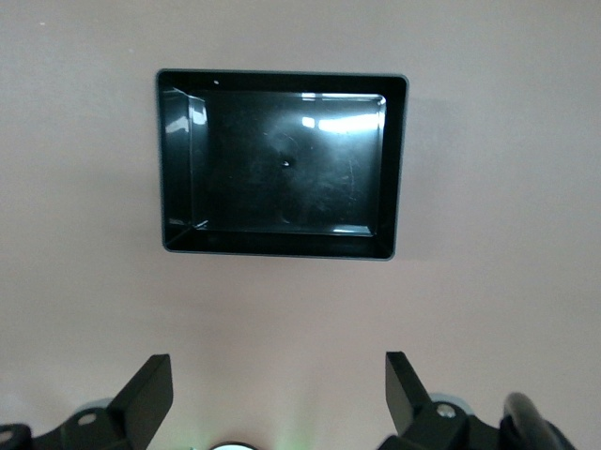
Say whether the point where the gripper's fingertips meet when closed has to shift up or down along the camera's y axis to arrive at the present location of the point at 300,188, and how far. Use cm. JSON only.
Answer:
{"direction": "up", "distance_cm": 12.0}

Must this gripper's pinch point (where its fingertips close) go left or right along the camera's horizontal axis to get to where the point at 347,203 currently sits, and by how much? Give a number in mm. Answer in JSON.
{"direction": "right", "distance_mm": 83}

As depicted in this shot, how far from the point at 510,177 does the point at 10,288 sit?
87.3 cm

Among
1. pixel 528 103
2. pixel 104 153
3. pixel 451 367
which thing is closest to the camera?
pixel 528 103

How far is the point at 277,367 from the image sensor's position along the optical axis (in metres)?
0.65

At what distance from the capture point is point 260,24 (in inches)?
21.14

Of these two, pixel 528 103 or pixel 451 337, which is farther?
pixel 451 337

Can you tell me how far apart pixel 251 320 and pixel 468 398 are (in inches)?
16.26

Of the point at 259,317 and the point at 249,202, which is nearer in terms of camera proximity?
the point at 249,202

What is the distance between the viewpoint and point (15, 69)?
567mm

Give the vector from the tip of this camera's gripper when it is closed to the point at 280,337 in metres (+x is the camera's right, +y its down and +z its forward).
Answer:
(-0.029, 0.135, 0.476)

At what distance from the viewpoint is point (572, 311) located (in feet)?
1.98

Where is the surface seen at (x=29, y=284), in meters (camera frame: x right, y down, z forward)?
(-0.489, 0.104, 0.644)

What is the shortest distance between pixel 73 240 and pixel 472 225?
0.67 metres

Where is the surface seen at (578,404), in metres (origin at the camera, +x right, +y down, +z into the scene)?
(0.487, 0.315, 0.636)

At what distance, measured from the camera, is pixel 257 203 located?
0.59 m

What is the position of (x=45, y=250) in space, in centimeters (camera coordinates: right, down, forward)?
(-45.0, 4.3, 62.9)

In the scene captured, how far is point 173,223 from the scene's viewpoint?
0.54 meters

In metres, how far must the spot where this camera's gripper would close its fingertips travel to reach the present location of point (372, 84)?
0.41

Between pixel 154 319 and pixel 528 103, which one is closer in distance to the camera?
pixel 528 103

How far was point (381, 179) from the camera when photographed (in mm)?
562

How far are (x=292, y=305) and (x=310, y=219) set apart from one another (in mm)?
153

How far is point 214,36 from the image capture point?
54.4cm

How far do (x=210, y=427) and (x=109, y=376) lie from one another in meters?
0.21

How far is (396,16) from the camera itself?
20.63 inches

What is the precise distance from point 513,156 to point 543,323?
0.29 metres

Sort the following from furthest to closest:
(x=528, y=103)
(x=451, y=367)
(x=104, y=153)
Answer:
(x=451, y=367) → (x=104, y=153) → (x=528, y=103)
